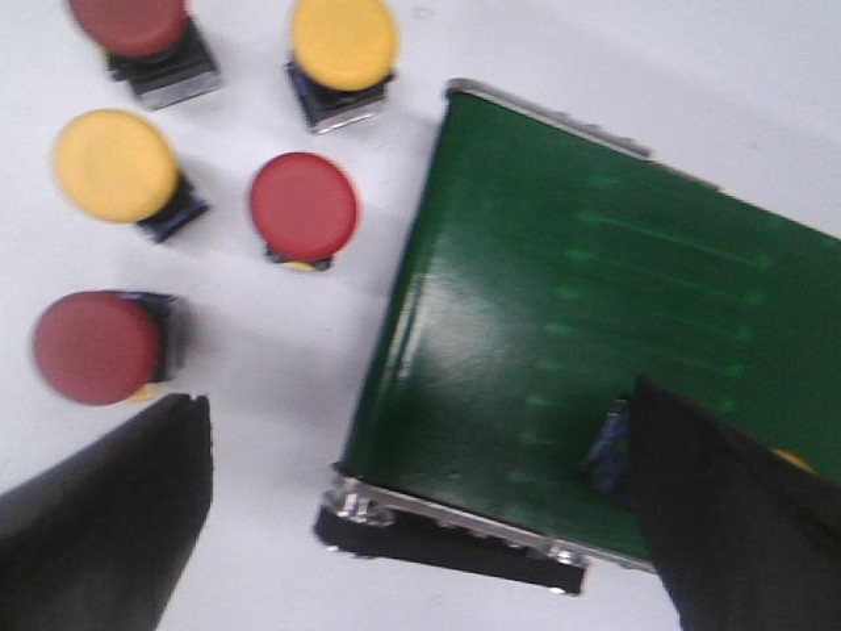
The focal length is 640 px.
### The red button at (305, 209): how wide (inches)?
1.4

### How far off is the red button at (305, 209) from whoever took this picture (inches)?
8.8

